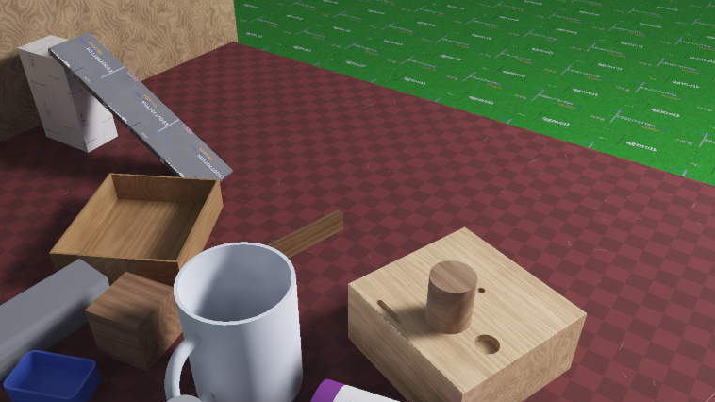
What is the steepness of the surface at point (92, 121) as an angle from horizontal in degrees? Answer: 90 deg
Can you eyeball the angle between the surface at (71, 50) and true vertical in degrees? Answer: 57 deg
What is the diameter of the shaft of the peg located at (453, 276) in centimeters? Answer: 3.6 cm
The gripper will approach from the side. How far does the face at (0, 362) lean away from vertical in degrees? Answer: 0 deg
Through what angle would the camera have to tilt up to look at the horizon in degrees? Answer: 35 deg
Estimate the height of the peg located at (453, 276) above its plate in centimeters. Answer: 4.3 cm
